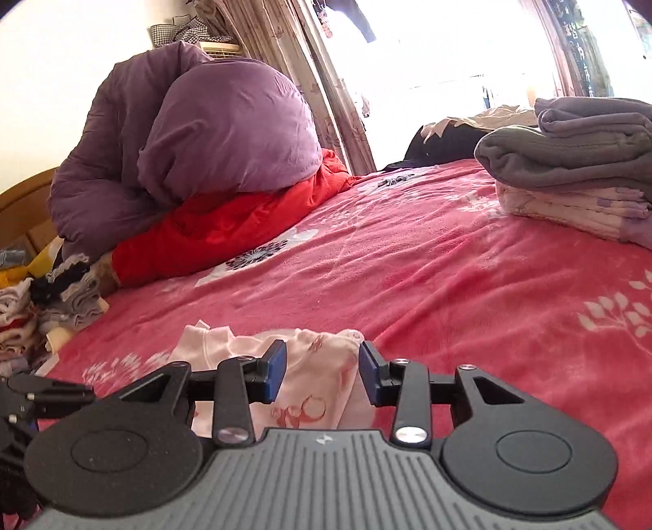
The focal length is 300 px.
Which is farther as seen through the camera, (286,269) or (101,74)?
(101,74)

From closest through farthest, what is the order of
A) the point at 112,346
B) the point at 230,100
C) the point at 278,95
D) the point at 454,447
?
the point at 454,447 → the point at 112,346 → the point at 230,100 → the point at 278,95

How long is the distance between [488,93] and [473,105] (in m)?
0.24

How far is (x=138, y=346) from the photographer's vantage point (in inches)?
14.06

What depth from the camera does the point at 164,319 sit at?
40.6cm

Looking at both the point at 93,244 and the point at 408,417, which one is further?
the point at 93,244

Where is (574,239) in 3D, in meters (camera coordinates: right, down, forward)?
(0.263, -0.037, 0.234)

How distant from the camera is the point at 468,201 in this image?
1.418 feet

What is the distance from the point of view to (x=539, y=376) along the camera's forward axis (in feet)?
0.46

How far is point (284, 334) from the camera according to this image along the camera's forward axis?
0.898 feet

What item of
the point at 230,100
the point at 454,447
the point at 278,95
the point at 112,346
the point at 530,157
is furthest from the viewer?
the point at 278,95

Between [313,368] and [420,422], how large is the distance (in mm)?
137

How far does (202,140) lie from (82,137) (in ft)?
1.63

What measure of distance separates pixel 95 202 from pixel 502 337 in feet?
2.94

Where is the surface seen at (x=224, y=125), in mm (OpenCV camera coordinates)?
(-195, -299, 533)

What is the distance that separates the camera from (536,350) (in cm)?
15.7

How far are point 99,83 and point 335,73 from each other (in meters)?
1.55

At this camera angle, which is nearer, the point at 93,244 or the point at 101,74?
the point at 93,244

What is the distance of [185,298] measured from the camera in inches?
17.44

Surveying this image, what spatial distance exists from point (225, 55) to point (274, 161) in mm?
1786

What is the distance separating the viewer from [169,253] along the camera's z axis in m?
0.59

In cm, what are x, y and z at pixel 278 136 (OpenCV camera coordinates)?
(-9.7, -30.6, 61.8)

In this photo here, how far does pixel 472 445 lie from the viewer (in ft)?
0.17
